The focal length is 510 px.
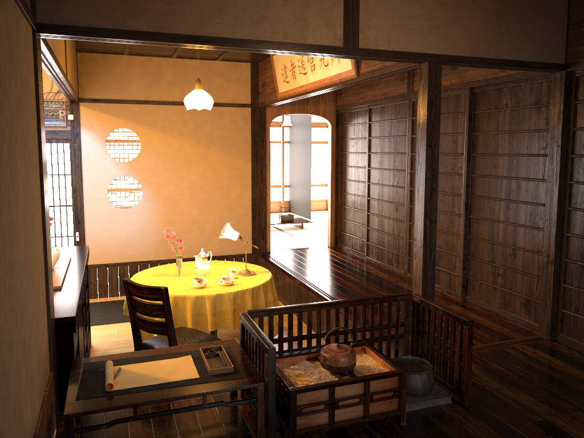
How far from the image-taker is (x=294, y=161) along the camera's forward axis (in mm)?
11225

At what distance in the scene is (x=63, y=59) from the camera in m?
4.08

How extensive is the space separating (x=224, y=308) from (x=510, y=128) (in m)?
2.82

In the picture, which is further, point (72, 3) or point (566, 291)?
point (566, 291)

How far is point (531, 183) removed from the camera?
159 inches

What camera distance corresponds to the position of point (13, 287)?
1.70 metres

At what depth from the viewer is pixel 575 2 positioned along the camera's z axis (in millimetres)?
3537

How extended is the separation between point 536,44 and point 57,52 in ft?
11.0

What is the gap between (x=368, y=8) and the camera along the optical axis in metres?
3.06

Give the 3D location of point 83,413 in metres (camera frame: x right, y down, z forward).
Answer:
(-0.88, 0.88, 2.13)

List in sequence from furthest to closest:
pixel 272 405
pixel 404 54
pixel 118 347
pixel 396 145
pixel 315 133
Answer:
pixel 315 133 → pixel 396 145 → pixel 118 347 → pixel 404 54 → pixel 272 405

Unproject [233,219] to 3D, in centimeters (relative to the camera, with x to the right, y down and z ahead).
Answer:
(-80, 20, 691)

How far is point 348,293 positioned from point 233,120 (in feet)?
9.71

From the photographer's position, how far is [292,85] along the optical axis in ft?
18.1

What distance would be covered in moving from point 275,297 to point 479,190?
2.15 m

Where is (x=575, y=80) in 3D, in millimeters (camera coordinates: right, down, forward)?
(2023, -888, 3612)

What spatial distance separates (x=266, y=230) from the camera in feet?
23.3

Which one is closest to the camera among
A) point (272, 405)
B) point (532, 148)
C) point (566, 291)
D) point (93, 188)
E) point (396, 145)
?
point (272, 405)

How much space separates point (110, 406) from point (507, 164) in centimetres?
356

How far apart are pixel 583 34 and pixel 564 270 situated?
5.52 ft

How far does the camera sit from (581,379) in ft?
10.4

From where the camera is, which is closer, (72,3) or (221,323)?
(72,3)

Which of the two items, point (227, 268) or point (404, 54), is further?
point (227, 268)
